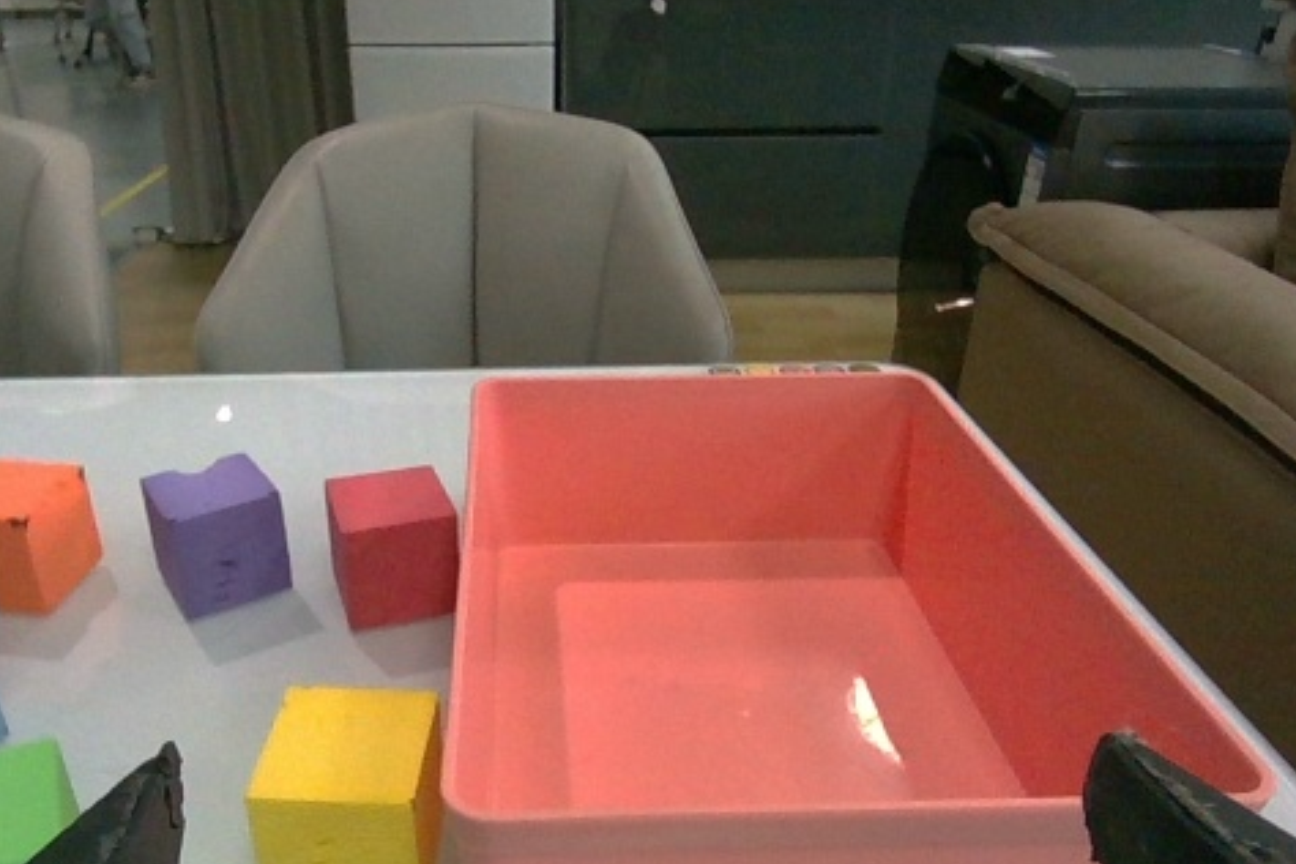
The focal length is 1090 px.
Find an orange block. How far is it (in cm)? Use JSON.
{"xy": [28, 512], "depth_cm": 55.9}
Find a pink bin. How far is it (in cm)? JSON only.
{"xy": [794, 676], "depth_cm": 52.8}
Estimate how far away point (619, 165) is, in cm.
98.2
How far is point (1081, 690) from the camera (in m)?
0.417
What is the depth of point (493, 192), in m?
1.003
